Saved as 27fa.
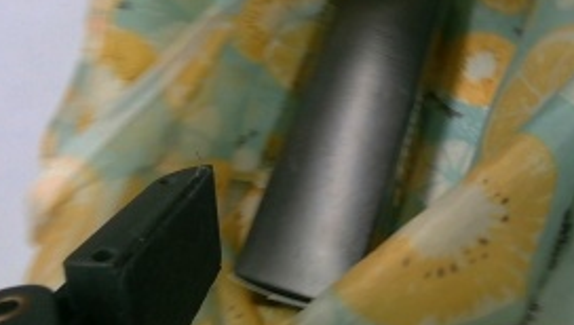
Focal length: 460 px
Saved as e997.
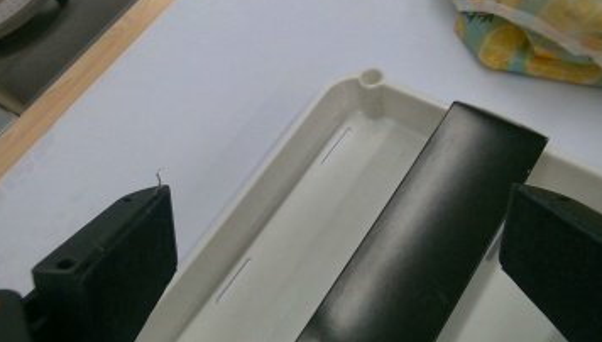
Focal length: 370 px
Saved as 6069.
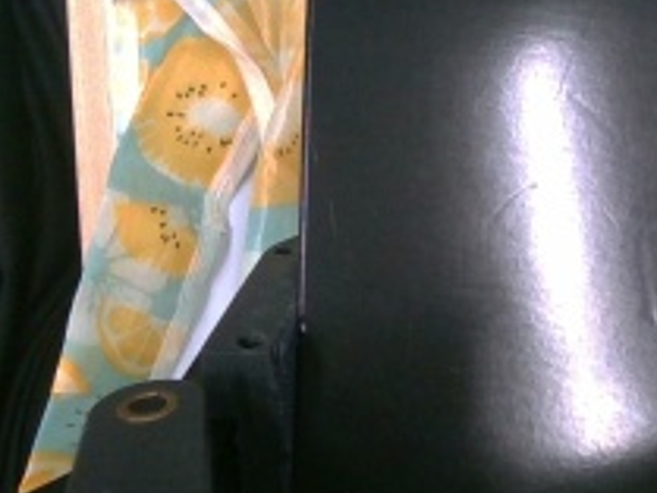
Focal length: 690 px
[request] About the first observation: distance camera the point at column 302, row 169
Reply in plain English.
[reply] It's roughly 18.7cm from the lens.
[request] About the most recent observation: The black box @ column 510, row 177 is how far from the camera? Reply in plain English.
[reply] I'd estimate 8.2cm.
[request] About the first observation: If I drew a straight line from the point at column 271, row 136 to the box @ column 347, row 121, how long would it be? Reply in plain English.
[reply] Approximately 4.1cm.
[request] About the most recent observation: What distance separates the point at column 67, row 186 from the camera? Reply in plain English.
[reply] About 31.5cm.
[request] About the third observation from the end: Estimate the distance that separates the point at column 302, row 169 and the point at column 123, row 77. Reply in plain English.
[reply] Just about 7.5cm.
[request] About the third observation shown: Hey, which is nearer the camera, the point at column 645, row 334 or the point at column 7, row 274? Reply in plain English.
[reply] The point at column 645, row 334 is nearer.
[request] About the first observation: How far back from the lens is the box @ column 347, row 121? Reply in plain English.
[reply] 19.0cm, roughly.
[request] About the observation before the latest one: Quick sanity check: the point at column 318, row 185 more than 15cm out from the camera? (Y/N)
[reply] Y
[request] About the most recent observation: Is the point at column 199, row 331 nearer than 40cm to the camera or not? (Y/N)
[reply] Y
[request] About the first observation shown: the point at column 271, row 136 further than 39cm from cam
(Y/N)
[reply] N
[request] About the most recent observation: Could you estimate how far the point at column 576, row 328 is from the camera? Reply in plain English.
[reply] It's roughly 7.7cm from the lens.
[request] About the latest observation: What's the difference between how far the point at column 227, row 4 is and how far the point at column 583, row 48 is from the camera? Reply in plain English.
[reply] Close to 11.3cm.
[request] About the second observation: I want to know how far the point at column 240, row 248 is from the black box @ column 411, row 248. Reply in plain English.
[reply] I'd say 11.7cm.
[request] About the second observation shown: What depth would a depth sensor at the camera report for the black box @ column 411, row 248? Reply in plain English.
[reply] That's 17.0cm.
